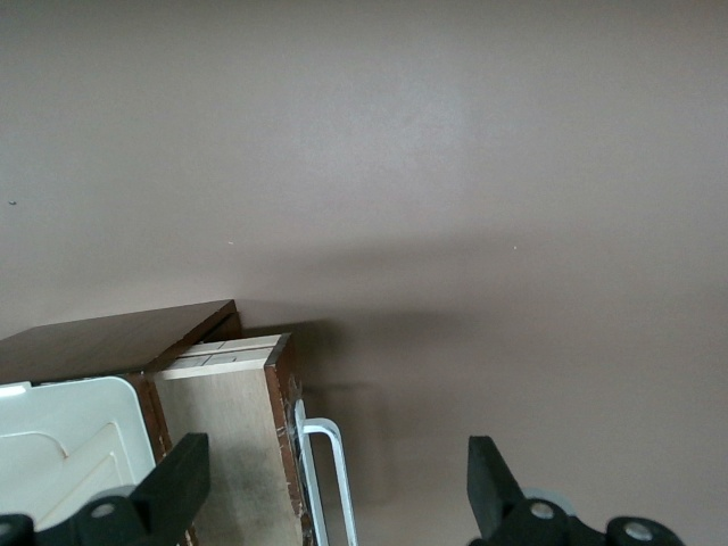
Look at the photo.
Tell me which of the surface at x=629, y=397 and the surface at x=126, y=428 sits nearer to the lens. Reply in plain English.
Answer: The closer one is the surface at x=126, y=428.
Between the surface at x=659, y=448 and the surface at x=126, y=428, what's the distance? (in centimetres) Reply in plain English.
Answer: It's about 60.2 centimeters.
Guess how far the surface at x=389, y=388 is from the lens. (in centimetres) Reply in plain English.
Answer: The surface at x=389, y=388 sits about 55.3 centimeters away.
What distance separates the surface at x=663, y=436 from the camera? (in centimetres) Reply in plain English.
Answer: Somewhere near 55.0 centimeters.
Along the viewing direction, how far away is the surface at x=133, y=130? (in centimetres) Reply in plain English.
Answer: It's 49.3 centimeters away.
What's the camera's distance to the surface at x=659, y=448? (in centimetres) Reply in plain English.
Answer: About 55.4 centimeters from the camera.
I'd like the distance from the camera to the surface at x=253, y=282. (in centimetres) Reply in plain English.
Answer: That's 53.0 centimeters.
